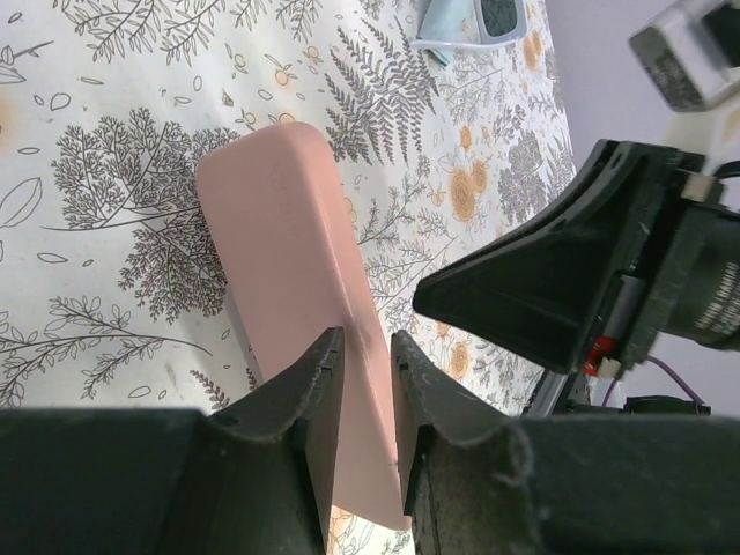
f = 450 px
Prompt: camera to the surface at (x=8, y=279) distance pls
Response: Depth: 14.7cm.

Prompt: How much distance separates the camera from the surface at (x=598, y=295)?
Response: It's 18.5cm away.

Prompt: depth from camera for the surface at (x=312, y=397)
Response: It's about 8.8cm away.

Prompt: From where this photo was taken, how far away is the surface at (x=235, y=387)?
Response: Depth: 21.0cm.

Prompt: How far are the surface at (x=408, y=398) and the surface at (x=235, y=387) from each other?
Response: Approximately 14.0cm.

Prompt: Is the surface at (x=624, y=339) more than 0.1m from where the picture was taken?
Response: yes

